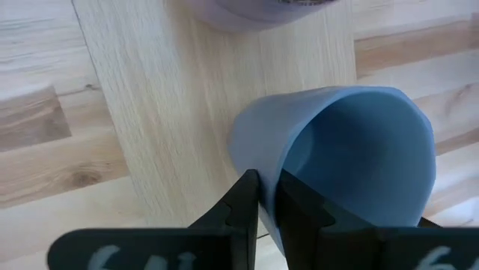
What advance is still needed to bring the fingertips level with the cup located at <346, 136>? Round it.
5cm
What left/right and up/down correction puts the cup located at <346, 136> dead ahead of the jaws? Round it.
Right 6cm; up 0cm
